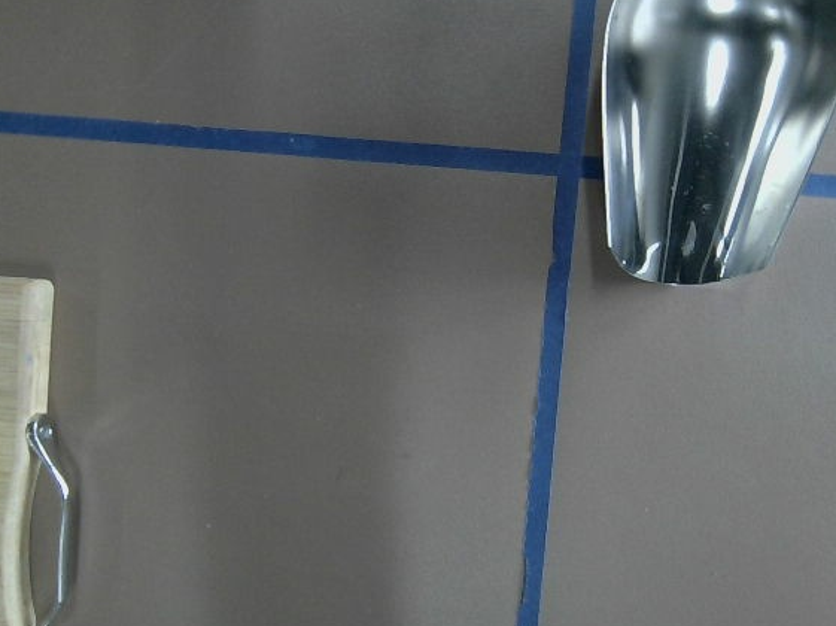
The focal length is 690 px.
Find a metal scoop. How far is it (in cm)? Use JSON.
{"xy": [724, 109], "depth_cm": 28.8}
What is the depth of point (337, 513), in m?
0.325
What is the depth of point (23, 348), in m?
0.308
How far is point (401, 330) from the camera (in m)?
0.321
